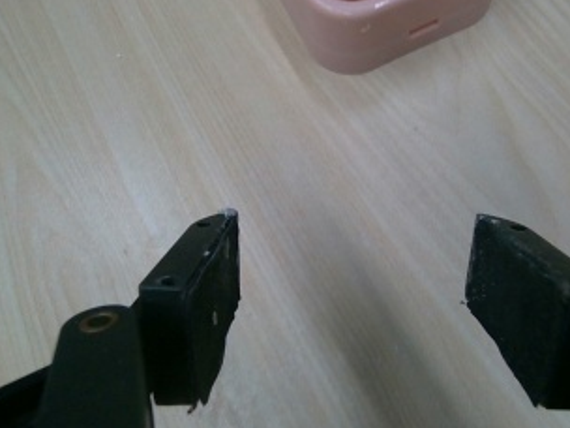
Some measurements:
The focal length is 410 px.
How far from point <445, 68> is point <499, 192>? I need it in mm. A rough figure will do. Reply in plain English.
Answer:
Close to 58 mm.
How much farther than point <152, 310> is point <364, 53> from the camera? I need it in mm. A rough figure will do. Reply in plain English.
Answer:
By about 92 mm.
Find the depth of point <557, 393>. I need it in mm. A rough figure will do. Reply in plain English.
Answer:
Point <557, 393> sits about 67 mm away.
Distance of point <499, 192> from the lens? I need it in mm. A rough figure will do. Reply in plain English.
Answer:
The depth is 150 mm.
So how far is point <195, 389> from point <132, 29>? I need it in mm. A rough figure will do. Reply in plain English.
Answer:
183 mm
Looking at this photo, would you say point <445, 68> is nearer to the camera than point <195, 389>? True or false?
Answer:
False.
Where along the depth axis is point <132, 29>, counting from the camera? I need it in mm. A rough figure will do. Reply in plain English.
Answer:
199 mm from the camera.
